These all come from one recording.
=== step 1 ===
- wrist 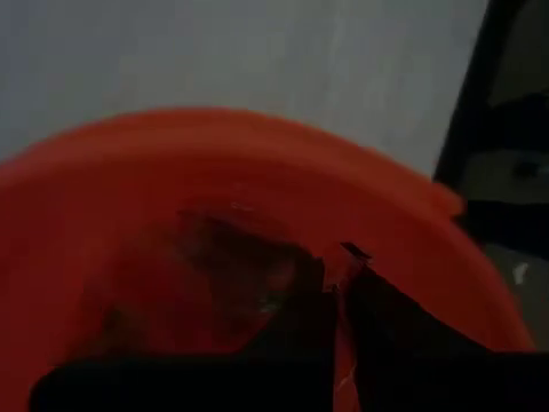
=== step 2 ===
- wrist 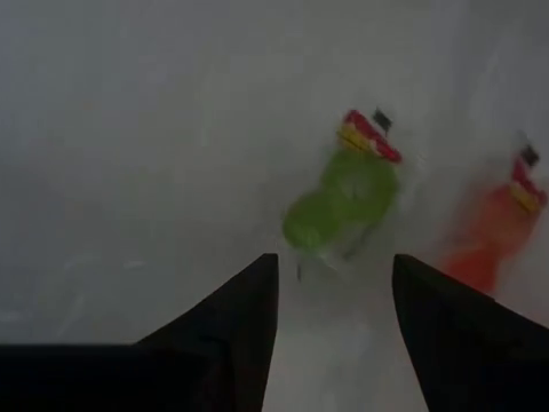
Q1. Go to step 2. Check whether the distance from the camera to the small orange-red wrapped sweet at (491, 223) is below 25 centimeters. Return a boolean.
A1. true

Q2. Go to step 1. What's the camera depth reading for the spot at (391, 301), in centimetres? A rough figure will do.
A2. I'd say 7 centimeters.

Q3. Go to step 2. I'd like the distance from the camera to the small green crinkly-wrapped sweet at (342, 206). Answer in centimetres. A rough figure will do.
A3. Somewhere near 13 centimeters.

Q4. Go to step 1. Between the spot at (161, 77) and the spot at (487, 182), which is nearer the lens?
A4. It looks like the spot at (161, 77) is nearer.

